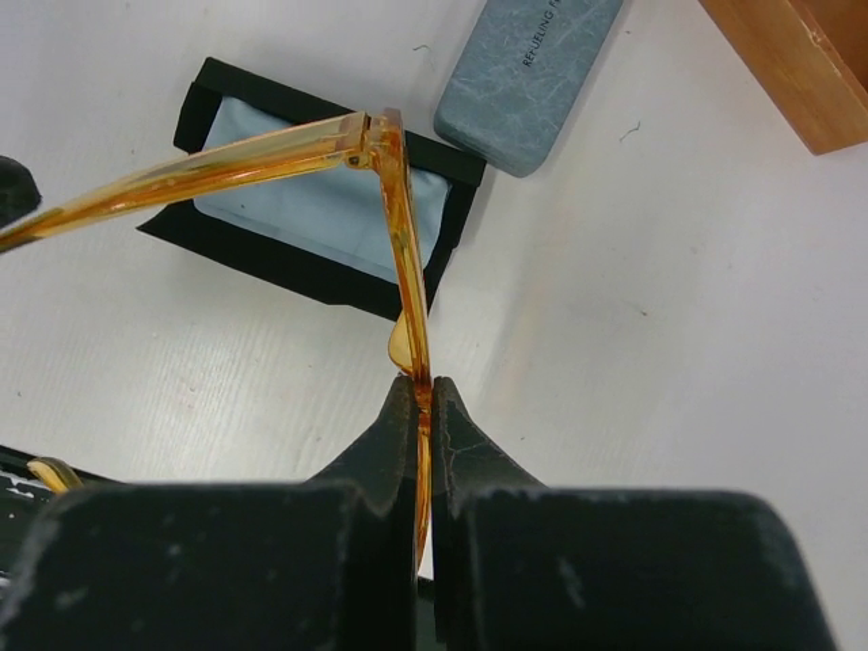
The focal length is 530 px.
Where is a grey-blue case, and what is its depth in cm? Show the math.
Position in the image: (529, 54)
Edges: (470, 39), (577, 92)
Span in the image = √((577 − 470)² + (92 − 39)²) = 119 px
Real span ≈ 6.4 cm
Distance = focal length × real span / span in the image = 530 × 6.4 / 119 = 28.5 cm
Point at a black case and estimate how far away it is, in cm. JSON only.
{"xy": [254, 254], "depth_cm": 28.7}
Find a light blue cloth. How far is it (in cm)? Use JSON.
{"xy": [327, 213], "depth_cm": 30.2}
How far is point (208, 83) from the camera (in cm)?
27.5
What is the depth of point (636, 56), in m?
0.318
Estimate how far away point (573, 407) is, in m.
0.334
